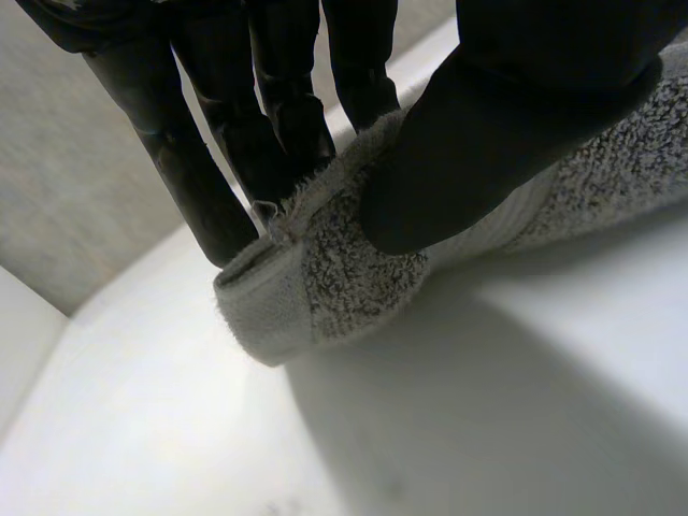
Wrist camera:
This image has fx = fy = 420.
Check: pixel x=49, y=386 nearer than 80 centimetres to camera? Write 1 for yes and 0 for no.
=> 1
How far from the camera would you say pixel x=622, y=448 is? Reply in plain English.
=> Pixel x=622, y=448 appears at a camera distance of 12.0 centimetres.
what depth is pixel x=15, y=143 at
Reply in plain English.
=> Pixel x=15, y=143 sits 55.5 centimetres from the camera.
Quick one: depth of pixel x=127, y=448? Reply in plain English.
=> Looking through the camera, pixel x=127, y=448 is about 25.2 centimetres away.
